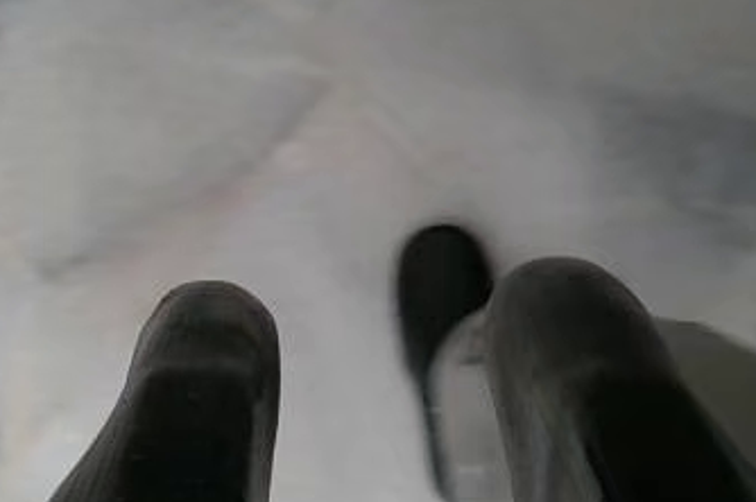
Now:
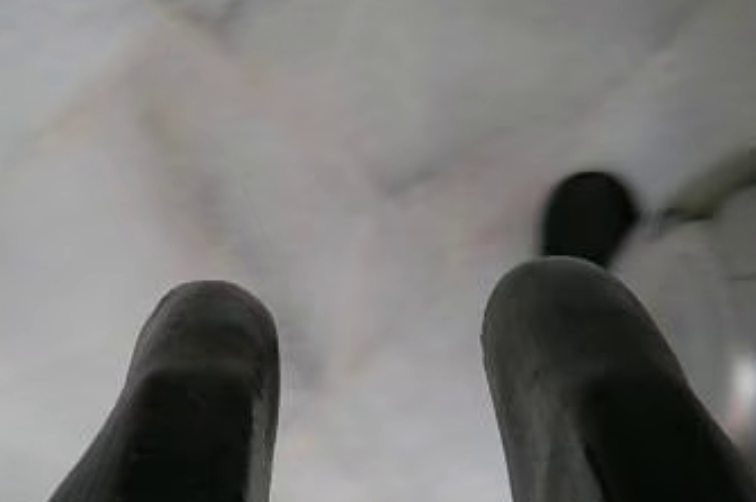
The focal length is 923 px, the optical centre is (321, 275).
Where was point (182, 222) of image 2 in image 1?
out of view
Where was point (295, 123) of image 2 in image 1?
out of view
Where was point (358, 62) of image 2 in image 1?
[14, 156]
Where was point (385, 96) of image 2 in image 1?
[40, 187]
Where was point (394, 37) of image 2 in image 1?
[45, 132]
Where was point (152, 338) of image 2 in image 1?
on the gripper
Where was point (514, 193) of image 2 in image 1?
[161, 275]
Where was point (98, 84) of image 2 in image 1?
out of view
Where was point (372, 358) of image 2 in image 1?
[41, 430]
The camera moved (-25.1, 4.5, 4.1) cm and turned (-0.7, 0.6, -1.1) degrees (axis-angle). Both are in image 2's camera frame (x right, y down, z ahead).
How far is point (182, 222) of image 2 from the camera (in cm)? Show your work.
In image 1: out of view, so can't triangulate
Estimated depth ~ 63.8 cm
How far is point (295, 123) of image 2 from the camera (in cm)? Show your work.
In image 1: out of view, so can't triangulate
Estimated depth ~ 62.4 cm
